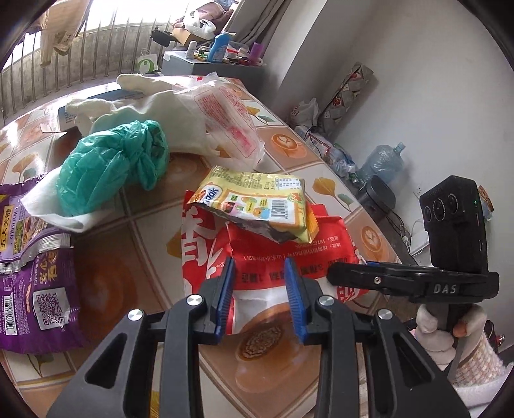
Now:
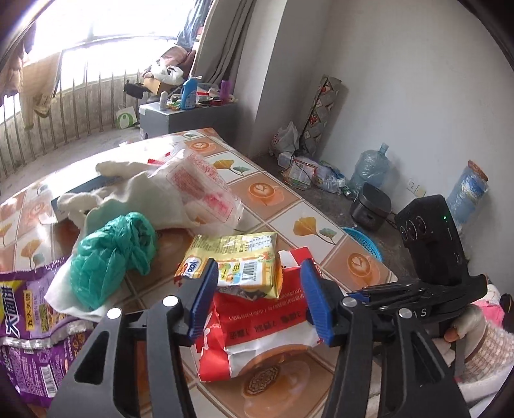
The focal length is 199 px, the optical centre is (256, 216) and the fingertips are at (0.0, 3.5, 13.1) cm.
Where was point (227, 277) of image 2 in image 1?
[254, 211]
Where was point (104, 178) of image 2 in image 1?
[123, 92]
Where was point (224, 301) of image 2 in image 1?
[241, 236]
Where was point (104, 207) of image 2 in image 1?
[118, 114]
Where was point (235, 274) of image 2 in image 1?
[263, 209]
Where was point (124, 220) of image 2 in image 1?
[139, 125]
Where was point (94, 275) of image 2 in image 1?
[87, 175]
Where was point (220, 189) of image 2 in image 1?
[247, 126]
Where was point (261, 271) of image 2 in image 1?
[292, 210]
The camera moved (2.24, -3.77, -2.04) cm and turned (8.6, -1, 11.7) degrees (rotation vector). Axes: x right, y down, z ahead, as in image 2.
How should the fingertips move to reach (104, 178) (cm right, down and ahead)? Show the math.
Same point in image 1: (123, 92)
Lens distortion: too large to triangulate
Estimated depth ≈ 20.1 cm
Right of the camera ≈ -20.1 cm
Down from the camera ≈ -5.0 cm
Offset = (right, down, depth) − fingertips = (-20.1, -5.0, 20.1) − (0.0, 3.5, 13.1) = (-20.1, -8.5, 7.0) cm
Between the fingers? no
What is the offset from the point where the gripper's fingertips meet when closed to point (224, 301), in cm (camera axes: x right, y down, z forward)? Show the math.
Same point in image 1: (241, 236)
Lens distortion: too large to triangulate
Estimated depth ≈ 15.2 cm
Right of the camera ≈ -2.7 cm
Down from the camera ≈ 7.0 cm
Offset = (right, down, depth) − fingertips = (-2.7, 7.0, 15.2) − (0.0, 3.5, 13.1) = (-2.7, 3.5, 2.1) cm
Between the fingers? no
